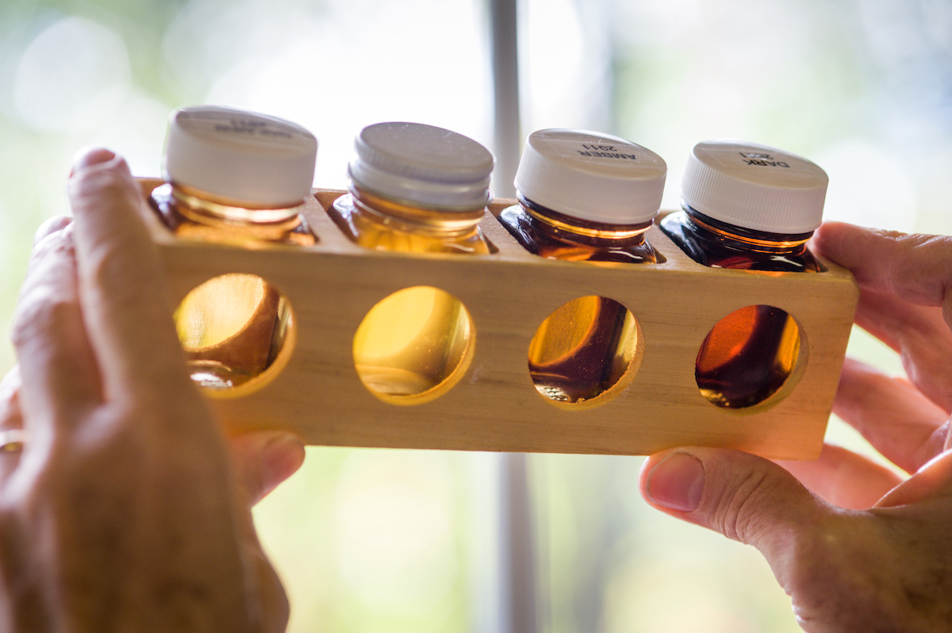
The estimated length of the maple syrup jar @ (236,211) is 75mm.
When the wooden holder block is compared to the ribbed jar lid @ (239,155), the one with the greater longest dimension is the wooden holder block.
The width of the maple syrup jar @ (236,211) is 40mm.
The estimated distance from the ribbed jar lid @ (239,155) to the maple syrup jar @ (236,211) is 16mm.
